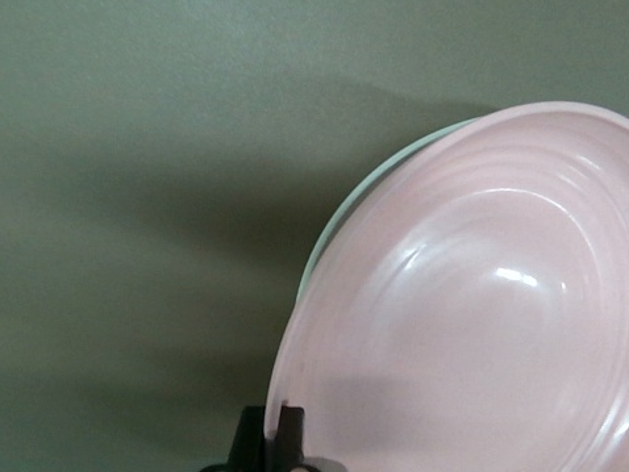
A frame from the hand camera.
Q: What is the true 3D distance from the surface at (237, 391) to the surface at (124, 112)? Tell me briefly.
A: 5.6 inches
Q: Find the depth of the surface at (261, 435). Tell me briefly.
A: About 5.6 inches.
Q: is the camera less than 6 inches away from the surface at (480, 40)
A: No.
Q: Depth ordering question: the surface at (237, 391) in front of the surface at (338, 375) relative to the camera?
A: No.
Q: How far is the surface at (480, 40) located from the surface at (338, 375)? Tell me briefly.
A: roughly 6.3 inches
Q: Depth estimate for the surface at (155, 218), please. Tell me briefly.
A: Approximately 9.0 inches.
